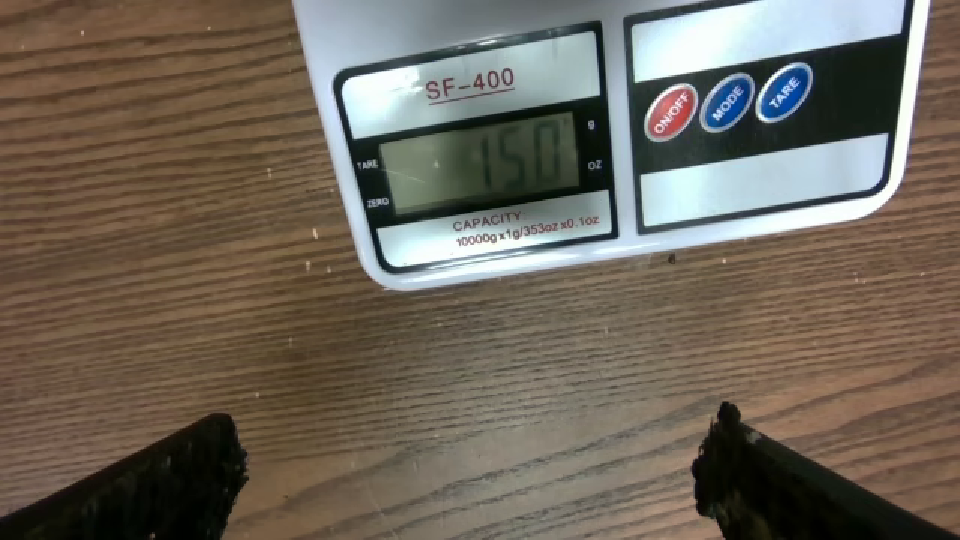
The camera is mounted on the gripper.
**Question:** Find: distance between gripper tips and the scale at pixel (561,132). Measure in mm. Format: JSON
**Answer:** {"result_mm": 80}

